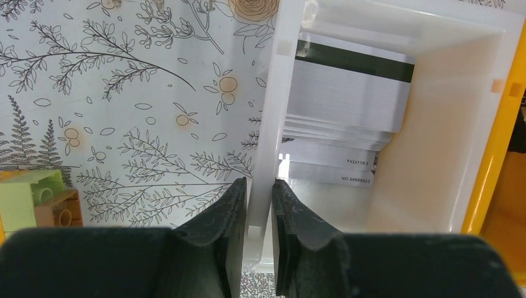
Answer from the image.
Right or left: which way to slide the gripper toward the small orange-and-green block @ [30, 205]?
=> Left
